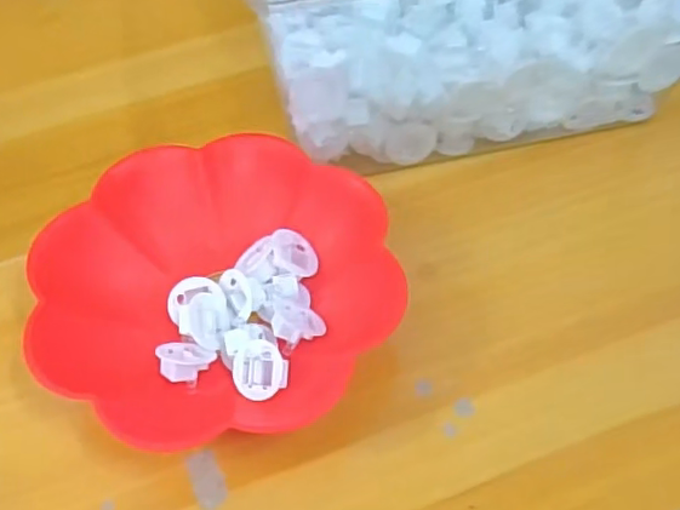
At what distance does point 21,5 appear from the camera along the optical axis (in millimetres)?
612

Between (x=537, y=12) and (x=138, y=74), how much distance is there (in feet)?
0.964

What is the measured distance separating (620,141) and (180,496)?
14.57 inches

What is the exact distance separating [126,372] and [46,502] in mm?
80

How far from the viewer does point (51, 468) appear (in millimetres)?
354

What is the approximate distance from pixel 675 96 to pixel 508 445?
0.953ft

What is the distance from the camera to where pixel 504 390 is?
1.228 ft

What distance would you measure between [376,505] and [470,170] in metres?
0.241

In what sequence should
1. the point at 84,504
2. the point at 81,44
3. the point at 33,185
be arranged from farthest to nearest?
the point at 81,44 → the point at 33,185 → the point at 84,504

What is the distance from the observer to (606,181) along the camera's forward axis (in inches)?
18.65

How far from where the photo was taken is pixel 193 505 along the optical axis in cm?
33.7

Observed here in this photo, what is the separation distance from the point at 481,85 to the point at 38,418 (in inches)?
12.82

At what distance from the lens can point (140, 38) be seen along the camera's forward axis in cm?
57.3

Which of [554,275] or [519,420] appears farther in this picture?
[554,275]

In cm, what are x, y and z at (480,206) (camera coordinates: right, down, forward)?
(9.2, -2.8, 46.2)

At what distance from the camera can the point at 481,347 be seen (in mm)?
392

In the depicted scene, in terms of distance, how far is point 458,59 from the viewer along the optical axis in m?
0.440

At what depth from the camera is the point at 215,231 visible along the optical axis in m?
0.430

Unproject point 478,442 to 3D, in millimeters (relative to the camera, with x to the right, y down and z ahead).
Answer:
(74, 101, 353)

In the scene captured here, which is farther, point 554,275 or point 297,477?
point 554,275

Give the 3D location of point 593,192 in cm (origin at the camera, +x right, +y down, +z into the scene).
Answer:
(16.8, -3.8, 47.1)

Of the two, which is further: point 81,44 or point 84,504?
point 81,44

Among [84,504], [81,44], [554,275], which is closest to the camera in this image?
[84,504]
